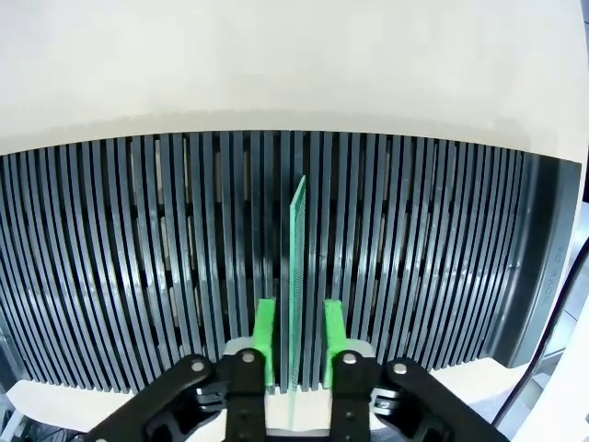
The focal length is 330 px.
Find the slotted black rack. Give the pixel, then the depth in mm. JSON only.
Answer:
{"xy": [139, 259], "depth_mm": 178}

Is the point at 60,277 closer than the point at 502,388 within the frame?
Yes

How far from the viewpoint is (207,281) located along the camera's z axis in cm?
18.8

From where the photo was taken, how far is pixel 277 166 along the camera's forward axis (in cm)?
17.5

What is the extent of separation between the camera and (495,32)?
183 mm

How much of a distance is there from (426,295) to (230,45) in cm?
20.4

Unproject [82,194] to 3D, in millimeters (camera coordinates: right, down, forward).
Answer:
(-122, -20, 162)

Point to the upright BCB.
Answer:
[296, 239]

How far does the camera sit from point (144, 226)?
0.555 feet

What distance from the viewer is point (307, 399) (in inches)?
9.86

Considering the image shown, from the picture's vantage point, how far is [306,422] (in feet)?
0.859

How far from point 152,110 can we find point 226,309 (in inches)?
5.07

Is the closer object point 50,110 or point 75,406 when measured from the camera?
point 50,110

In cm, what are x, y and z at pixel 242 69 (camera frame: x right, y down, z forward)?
(-3.0, -9.2, 17.3)

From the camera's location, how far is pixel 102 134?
17.1cm

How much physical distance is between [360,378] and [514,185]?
188mm

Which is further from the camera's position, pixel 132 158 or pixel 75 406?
pixel 75 406

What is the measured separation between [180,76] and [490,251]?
0.236 m

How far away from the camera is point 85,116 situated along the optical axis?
0.542 feet
